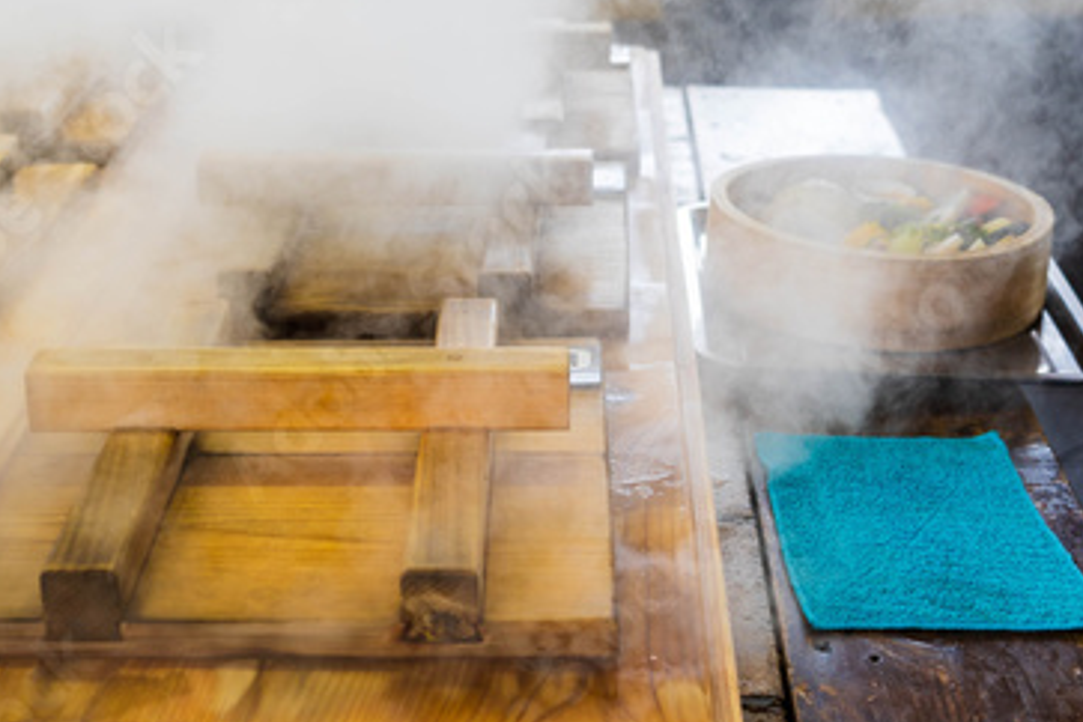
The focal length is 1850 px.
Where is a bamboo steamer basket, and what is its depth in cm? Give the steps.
Position in the image: (875, 275)
Endpoints: (708, 246), (1045, 281)
Apparent span = sqrt((1045 - 708)^2 + (281 - 246)^2) = 339 px
True span: about 29.0 cm
Distance from the camera = focal length * true span / apparent span = 1850 * 29.0 / 339 = 158.3 cm
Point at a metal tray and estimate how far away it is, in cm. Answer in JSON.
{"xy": [992, 362], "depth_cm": 156.2}
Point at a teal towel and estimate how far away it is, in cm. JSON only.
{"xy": [917, 535], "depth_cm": 136.8}
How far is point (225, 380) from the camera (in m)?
1.22
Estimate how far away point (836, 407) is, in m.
1.56
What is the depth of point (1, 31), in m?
1.97
